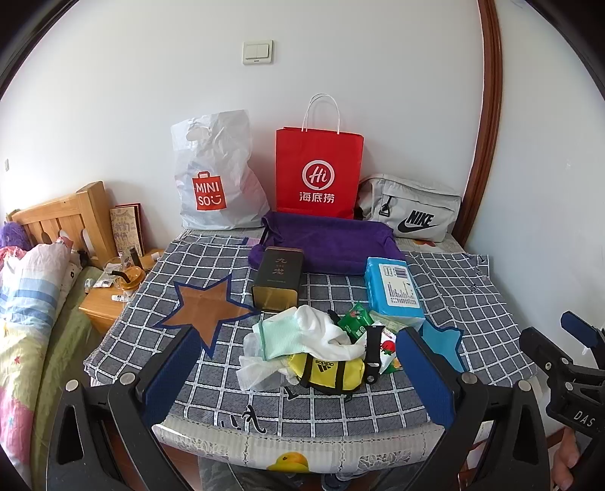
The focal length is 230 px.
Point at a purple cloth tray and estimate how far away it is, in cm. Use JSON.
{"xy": [329, 241], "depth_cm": 60.3}
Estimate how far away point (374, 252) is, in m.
0.58
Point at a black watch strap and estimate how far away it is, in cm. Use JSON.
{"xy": [372, 351], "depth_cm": 31.4}
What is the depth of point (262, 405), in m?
0.27
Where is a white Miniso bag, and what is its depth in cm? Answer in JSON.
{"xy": [216, 177], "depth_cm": 50.0}
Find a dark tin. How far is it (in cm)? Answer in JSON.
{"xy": [278, 277], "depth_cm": 39.5}
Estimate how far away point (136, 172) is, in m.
0.66
